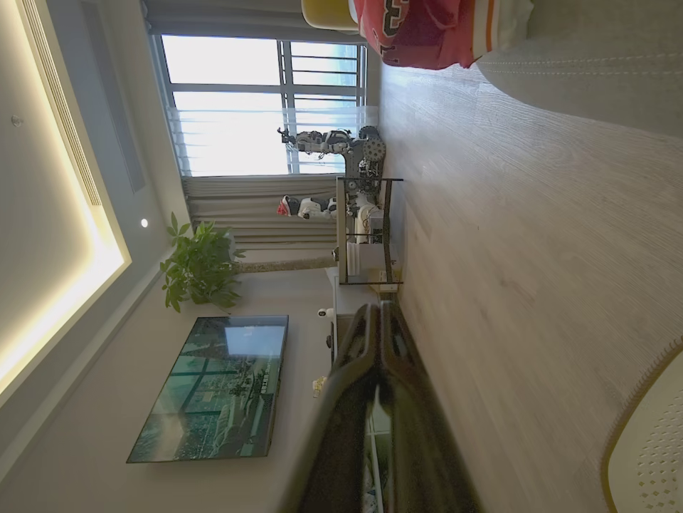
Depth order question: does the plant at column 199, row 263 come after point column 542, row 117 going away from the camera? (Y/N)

Y

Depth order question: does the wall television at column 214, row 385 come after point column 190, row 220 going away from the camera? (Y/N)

N

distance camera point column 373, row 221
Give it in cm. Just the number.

313.4

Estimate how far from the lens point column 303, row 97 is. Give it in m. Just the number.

3.947

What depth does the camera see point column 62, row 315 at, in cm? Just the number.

304.2

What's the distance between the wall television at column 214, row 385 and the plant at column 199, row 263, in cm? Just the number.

144.8

